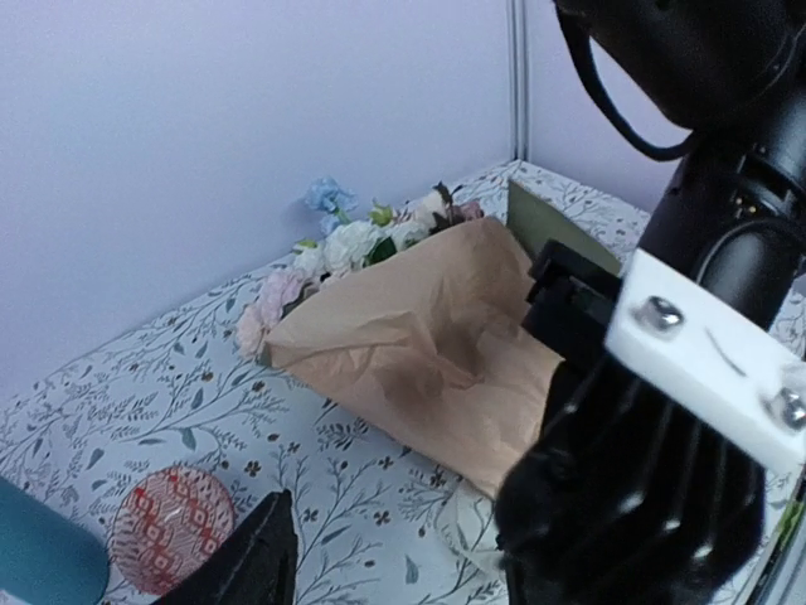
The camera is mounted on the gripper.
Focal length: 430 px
Input: Does the small red patterned dish @ [174, 519] fall inside the left half of the frame? Return JSON.
Output: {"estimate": "yes"}
Input: In normalised coordinates running from -1 at the right edge to +1 at the left edge, is the small red patterned dish @ [174, 519]'s horizontal coordinate negative or positive? Return JSON.
Output: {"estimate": "positive"}
